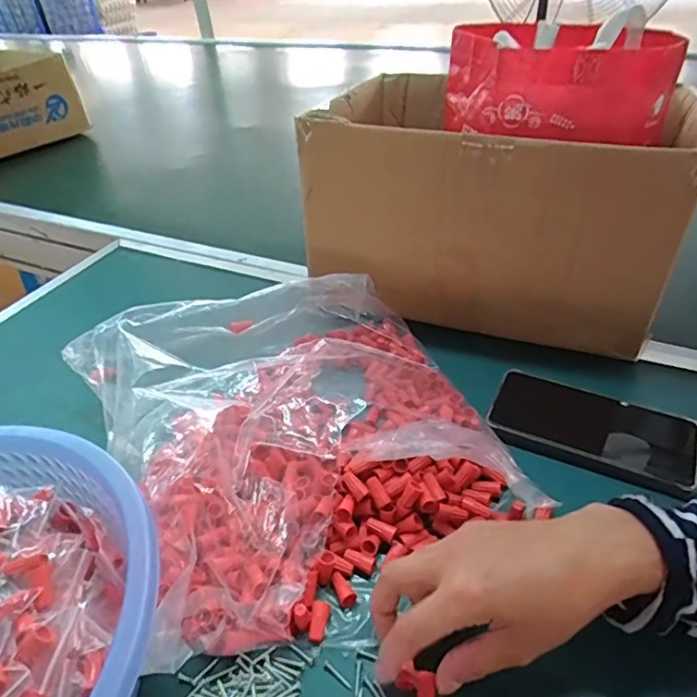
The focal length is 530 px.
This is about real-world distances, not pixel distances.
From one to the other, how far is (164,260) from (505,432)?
509 millimetres

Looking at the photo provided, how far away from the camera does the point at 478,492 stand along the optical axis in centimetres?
40.7

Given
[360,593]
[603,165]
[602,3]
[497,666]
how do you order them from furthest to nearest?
[602,3] → [603,165] → [360,593] → [497,666]

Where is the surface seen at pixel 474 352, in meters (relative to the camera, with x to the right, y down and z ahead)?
(0.128, 0.004, 0.541)

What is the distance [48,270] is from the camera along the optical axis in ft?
3.050

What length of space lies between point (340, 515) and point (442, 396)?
0.480ft

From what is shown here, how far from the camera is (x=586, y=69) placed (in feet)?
1.431

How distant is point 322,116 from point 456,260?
18.4cm

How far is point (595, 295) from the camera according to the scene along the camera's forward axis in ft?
1.607

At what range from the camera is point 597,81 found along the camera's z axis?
1.444ft

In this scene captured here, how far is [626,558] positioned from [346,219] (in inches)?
14.83

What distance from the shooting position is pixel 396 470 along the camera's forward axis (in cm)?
40.5

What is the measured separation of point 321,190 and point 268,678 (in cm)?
40.7

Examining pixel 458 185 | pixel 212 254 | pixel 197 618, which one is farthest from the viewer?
pixel 212 254

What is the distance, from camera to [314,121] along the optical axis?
489 millimetres

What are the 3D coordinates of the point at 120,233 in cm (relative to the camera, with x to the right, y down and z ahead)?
(-33.4, -16.9, 78.0)

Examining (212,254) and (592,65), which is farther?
(212,254)

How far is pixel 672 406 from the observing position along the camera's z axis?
1.509 ft

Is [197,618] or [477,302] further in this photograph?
[477,302]

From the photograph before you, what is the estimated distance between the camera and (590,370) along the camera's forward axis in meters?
0.507

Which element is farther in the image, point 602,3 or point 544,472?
point 602,3

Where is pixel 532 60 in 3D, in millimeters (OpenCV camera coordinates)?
(152, -237, 438)

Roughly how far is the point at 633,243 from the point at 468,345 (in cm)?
17.7
